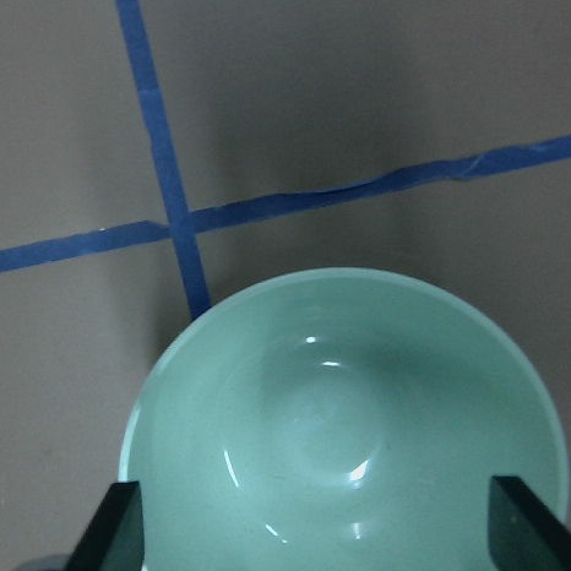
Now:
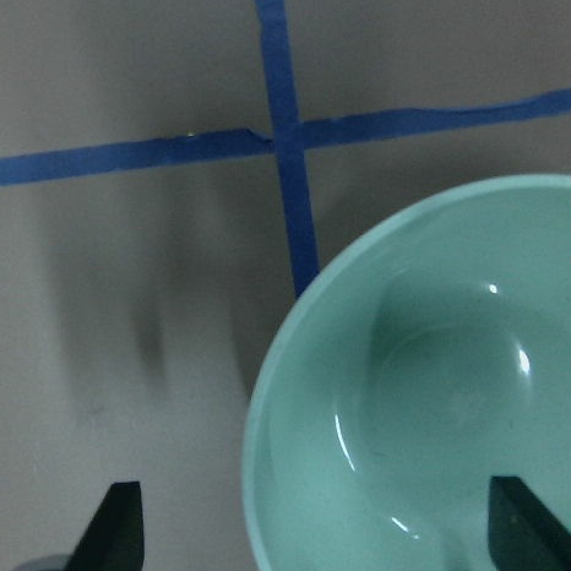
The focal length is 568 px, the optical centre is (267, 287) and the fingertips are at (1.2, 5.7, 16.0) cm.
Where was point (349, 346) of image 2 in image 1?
[241, 390]
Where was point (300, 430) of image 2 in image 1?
[200, 462]
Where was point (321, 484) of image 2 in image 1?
[224, 506]
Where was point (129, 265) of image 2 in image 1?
[62, 335]
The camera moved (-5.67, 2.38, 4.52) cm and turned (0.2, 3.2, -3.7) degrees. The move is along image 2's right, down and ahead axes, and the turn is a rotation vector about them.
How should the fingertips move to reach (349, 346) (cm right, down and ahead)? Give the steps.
Same point in image 1: (241, 390)
Lens distortion: small
With the camera's turn undone = (241, 390) rotated by (-0.2, -3.2, 3.7) degrees = (202, 390)
Shift in x = 202 - 349 = -147 px
Pixels from centre = 202 - 267 = -65 px
Depth = (focal length × move right - pixels from centre × move ahead) / shift = (568 × (-5.67) - (-65) × 4.52) / (-147) = (-3220.56 - (-293.8)) / (-147) = -2926.76 / (-147) = 19.9 cm
Right of the camera = (x - centre x) × depth / focal length = (349 - 267) × 19.9 / 568 = 2.9 cm
Down from the camera = (y - centre y) × depth / focal length = (346 - 287) × 19.9 / 568 = 2.1 cm
Offset = (right, down, depth) - fingertips = (2.9, 2.1, 19.9) - (1.2, 5.7, 16.0) = (1.7, -3.6, 3.9) cm
Is that point where the fingertips would close? no
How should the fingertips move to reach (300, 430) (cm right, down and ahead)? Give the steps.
Same point in image 1: (200, 462)
Lens distortion: small
With the camera's turn undone = (200, 462) rotated by (-0.2, -3.2, 3.7) degrees = (156, 460)
Shift in x = 156 - 300 = -144 px
Pixels from centre = 156 - 267 = -111 px
Depth = (focal length × move right - pixels from centre × move ahead) / shift = (568 × (-5.67) - (-111) × 4.52) / (-144) = (-3220.56 - (-501.72)) / (-144) = -2718.84 / (-144) = 18.9 cm
Right of the camera = (x - centre x) × depth / focal length = (300 - 267) × 18.9 / 568 = 1.1 cm
Down from the camera = (y - centre y) × depth / focal length = (430 - 287) × 18.9 / 568 = 4.8 cm
Offset = (right, down, depth) - fingertips = (1.1, 4.8, 18.9) - (1.2, 5.7, 16.0) = (-0.1, -0.9, 2.9) cm
Is that point where the fingertips would close? no
